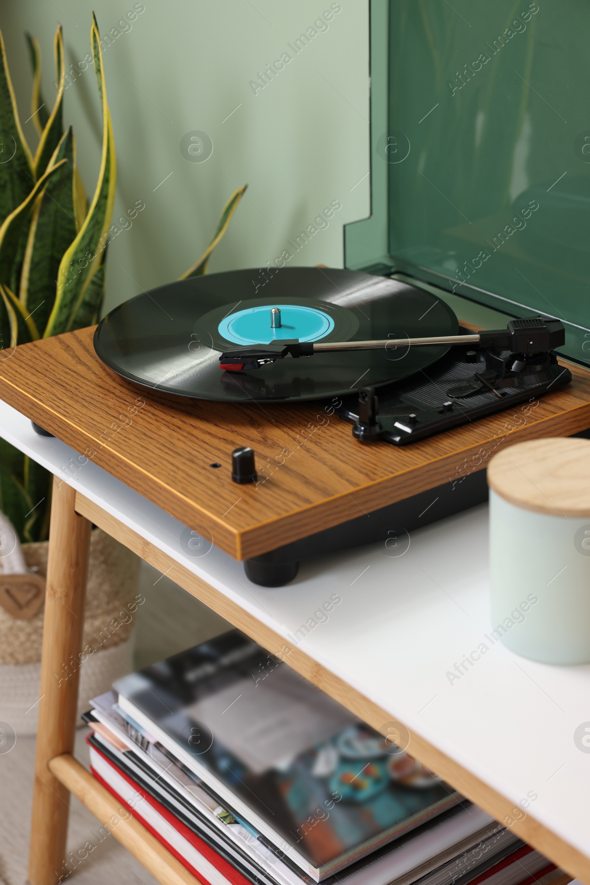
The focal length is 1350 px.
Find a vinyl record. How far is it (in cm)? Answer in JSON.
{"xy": [243, 318], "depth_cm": 109.6}
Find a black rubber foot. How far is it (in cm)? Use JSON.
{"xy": [270, 573], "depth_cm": 93.0}
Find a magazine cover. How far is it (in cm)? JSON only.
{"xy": [284, 750], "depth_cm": 112.0}
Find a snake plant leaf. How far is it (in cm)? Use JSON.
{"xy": [93, 222], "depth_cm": 147.8}
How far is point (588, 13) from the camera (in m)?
1.046
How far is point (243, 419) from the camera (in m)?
0.993
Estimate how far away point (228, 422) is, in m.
0.989
